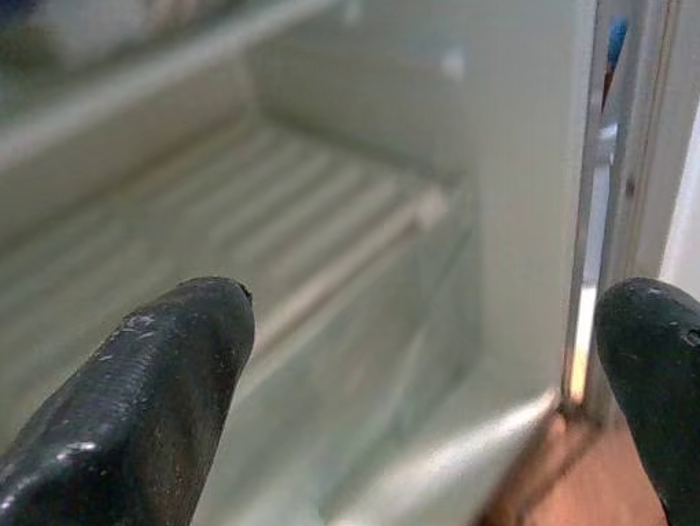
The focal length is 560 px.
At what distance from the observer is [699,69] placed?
11.32 inches

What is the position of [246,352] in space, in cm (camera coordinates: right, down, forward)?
(-1.9, 1.6, 10.3)

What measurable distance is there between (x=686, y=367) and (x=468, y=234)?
0.387 m

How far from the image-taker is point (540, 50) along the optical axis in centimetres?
33.8

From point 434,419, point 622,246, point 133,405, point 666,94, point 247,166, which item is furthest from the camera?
point 434,419

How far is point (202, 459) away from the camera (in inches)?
3.34

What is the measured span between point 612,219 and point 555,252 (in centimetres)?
5.6

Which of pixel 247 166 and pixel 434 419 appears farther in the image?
pixel 434 419

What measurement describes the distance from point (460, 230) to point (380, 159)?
0.272 ft

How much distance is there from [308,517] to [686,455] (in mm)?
425

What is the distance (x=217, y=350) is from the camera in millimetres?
87

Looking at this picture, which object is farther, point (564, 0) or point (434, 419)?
point (434, 419)

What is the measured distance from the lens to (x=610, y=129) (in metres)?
0.339

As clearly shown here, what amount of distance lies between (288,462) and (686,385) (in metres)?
0.362

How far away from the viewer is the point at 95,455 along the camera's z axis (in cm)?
5.8

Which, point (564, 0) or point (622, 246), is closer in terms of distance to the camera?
point (564, 0)

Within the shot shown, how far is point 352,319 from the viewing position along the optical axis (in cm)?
38.2

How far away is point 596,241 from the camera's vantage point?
0.390 meters

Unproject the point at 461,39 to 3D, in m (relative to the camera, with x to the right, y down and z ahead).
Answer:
(0.075, -0.148, 0.369)

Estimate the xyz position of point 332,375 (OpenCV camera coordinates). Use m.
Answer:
(-0.012, 0.080, 0.396)

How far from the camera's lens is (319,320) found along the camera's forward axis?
35.4 cm

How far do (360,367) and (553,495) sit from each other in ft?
0.810

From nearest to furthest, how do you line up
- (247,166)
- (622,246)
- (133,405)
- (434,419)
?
1. (133,405)
2. (622,246)
3. (247,166)
4. (434,419)
